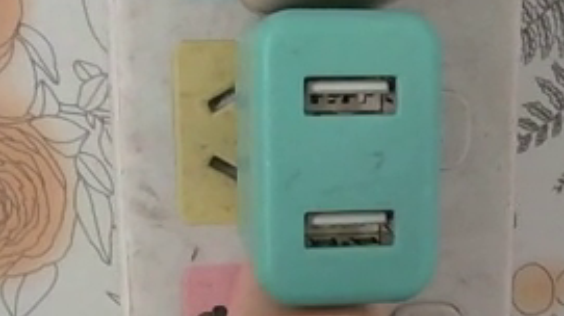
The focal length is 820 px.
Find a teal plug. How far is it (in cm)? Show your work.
Pixel: (336, 86)
Edges: (339, 11), (339, 304)
Apparent size = 304 - 11 = 293 px
True size ≈ 3.8 cm
Depth = focal length × true size / apparent size = 820 × 3.8 / 293 = 10.6 cm
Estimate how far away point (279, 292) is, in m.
0.110
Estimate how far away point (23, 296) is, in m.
0.184
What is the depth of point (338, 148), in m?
0.106
